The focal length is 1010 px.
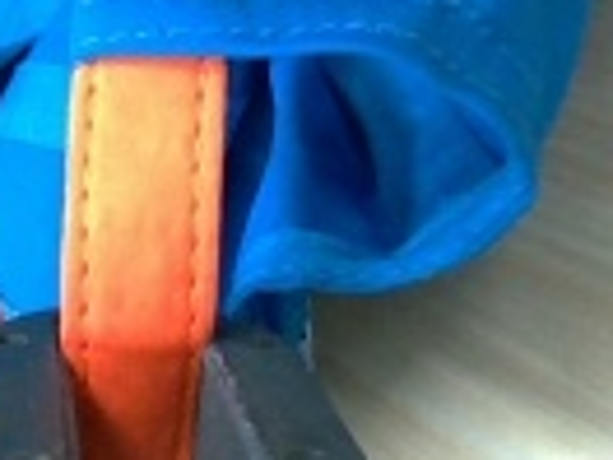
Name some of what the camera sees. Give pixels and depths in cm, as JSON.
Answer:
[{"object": "orange back strap", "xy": [136, 197], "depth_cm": 9.6}]

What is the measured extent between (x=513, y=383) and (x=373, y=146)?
5.5 centimetres

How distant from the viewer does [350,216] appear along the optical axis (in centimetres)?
10.7

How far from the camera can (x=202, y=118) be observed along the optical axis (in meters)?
0.096

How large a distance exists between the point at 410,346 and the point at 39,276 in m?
0.060

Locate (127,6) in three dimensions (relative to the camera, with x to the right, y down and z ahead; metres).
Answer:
(-0.017, -0.021, 0.094)

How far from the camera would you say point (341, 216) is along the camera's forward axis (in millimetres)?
106

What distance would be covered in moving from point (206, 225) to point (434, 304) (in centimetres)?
6.9

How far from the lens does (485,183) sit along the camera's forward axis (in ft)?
0.346

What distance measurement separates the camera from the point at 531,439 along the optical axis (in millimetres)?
146

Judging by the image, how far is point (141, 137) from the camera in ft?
0.314

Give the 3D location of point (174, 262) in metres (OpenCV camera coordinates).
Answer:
(-0.013, 0.003, 0.098)

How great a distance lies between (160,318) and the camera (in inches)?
3.94

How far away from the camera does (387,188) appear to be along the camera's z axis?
0.363ft
